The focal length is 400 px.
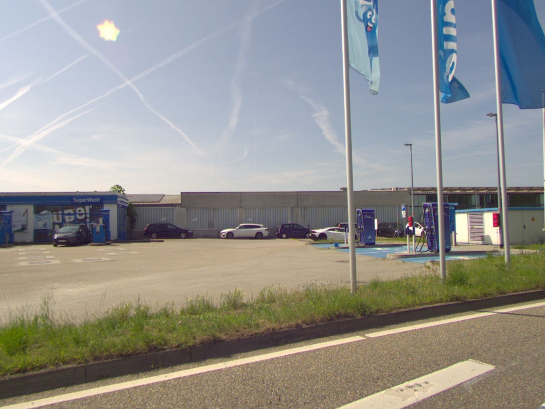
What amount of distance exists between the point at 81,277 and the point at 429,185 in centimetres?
4160

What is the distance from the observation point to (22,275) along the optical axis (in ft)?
41.0

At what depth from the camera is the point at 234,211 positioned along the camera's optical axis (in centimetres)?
4134

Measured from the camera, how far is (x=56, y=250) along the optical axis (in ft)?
73.8

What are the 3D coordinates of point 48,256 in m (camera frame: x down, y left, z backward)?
(2.43, 10.86, -18.50)

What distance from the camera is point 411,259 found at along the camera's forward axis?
17361mm

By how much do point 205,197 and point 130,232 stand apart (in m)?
8.17

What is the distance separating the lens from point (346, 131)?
712 cm

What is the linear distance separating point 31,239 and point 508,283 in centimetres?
3171

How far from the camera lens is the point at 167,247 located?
85.1ft

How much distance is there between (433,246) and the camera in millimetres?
19245

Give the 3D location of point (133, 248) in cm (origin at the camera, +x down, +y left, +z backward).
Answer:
(260, 856, -2397)

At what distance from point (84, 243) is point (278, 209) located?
20.0m

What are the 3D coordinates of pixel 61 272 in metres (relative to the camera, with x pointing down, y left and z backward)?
(2.22, 7.15, -12.97)

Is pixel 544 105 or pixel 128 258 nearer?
pixel 544 105

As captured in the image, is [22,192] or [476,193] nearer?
[22,192]

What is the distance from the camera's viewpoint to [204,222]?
4078 cm

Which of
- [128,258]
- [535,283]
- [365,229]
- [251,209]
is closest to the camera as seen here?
[535,283]

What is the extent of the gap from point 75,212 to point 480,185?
1666 inches

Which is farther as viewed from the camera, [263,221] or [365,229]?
[263,221]

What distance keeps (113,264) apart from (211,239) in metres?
20.8

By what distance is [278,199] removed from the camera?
42159 mm

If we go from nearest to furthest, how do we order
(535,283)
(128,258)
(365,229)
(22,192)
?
1. (535,283)
2. (128,258)
3. (365,229)
4. (22,192)
